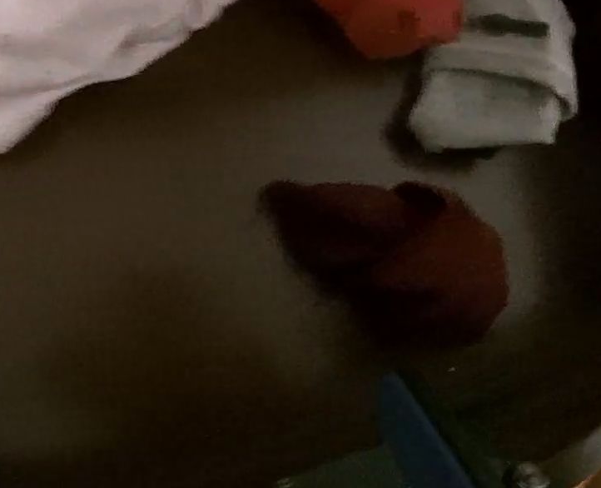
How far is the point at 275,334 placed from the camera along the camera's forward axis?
7.39 inches

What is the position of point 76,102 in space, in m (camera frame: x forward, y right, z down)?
(0.172, -0.082, -0.054)

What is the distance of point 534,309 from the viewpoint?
0.223 m

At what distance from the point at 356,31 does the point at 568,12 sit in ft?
0.446

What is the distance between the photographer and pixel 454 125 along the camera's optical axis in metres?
0.199

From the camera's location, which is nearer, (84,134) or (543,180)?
(84,134)

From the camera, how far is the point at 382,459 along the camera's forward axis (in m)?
0.133

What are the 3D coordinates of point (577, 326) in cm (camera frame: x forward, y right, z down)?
(22.7, 14.2, 4.0)

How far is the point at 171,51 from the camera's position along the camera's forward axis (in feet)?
0.604

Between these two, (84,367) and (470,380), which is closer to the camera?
(84,367)

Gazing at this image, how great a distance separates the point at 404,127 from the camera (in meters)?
0.210

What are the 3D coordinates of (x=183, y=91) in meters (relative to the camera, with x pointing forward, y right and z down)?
(0.184, -0.043, -0.058)

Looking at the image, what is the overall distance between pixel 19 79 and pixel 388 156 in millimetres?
144

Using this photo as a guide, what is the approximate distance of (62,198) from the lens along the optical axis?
0.551 ft

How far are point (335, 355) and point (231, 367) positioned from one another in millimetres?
40

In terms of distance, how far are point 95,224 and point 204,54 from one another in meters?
0.079

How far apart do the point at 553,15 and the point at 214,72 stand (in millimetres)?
161

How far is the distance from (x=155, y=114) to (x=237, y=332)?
87 millimetres

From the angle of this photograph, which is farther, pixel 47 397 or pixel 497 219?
pixel 497 219

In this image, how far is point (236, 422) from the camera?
0.181 meters

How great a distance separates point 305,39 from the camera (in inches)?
7.89
